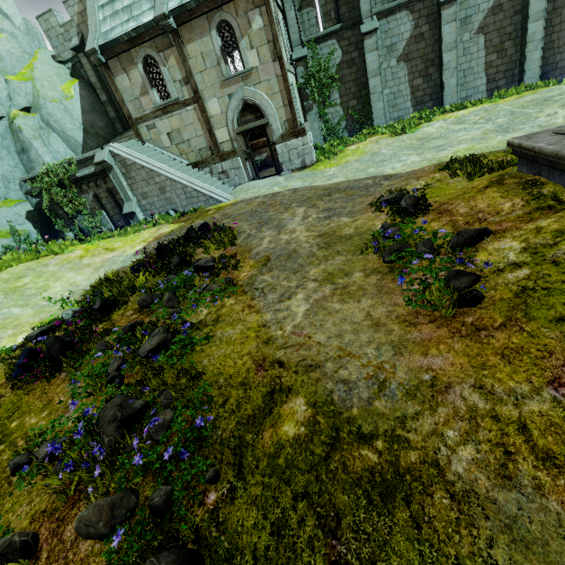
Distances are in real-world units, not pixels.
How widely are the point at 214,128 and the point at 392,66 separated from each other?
10.3 metres

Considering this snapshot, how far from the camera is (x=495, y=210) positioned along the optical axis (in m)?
4.99

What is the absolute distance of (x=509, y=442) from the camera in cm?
233

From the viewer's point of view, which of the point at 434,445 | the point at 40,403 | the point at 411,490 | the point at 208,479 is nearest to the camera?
the point at 411,490

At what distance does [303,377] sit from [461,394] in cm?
167

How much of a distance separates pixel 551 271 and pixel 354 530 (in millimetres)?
3363

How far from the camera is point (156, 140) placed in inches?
607

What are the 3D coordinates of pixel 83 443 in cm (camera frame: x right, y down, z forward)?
(-239, 193, 345)

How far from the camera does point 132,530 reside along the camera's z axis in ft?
8.30

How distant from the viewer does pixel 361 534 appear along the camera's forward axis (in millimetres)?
2143

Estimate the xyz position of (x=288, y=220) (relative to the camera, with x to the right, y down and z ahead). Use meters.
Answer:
(0.18, -1.90, 8.87)

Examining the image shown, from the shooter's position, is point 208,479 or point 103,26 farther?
point 103,26

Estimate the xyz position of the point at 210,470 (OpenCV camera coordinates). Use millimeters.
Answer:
(-691, 1822, 2778)

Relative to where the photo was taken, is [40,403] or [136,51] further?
[136,51]

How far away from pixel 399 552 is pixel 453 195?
6.55 meters

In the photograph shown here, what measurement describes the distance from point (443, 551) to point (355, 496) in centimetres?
64

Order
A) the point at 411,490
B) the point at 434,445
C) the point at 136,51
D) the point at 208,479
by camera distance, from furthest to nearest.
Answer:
the point at 136,51
the point at 208,479
the point at 434,445
the point at 411,490

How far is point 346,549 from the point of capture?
2.10 m

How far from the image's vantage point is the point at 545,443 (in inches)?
87.7

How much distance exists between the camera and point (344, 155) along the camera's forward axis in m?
14.5

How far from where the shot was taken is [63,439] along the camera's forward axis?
369 cm

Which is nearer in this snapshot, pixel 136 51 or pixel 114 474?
pixel 114 474

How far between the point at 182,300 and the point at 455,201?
243 inches
